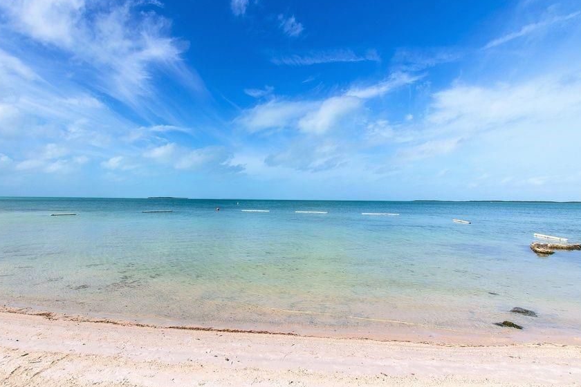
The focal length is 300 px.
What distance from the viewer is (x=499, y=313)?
9613mm

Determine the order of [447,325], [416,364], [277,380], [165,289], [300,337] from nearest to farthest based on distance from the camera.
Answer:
1. [277,380]
2. [416,364]
3. [300,337]
4. [447,325]
5. [165,289]

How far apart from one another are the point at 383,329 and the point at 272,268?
705cm

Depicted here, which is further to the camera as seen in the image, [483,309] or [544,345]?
[483,309]

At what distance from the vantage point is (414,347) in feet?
21.6

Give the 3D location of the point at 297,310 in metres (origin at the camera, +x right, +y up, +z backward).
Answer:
(0.18, -3.53, -9.02)

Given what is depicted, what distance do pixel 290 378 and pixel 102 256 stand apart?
48.8 feet

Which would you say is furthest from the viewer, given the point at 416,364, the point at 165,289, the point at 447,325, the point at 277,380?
the point at 165,289

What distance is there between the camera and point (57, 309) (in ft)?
26.6

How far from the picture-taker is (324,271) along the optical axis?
46.3ft

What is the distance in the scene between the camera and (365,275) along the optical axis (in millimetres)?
13475

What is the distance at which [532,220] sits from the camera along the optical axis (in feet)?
194

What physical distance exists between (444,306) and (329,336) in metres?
4.74

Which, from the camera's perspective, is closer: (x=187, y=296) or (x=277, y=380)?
(x=277, y=380)

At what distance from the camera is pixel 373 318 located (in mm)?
8706

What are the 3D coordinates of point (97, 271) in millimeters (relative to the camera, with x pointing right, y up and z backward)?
(-8433, -3434, -12544)

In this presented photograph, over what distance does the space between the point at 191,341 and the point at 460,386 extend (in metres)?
4.96

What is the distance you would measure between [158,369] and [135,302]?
4.95m

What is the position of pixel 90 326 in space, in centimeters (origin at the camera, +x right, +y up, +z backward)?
(-475, -317, -677)

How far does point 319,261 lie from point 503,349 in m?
9.91

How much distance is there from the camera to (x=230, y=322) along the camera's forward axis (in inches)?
312

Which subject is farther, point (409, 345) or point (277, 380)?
point (409, 345)

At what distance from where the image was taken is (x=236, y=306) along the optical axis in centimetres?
910
